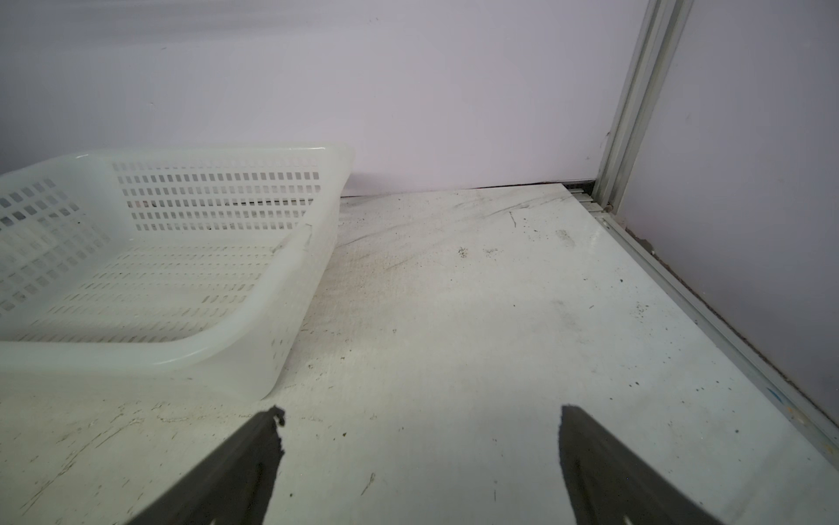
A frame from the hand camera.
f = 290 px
Which side would I find the white perforated basket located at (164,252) on relative to my fingers, left or right? Left.
Along the approach vector, what's the offset from the TCP to the white perforated basket, in cm? 26 centimetres.
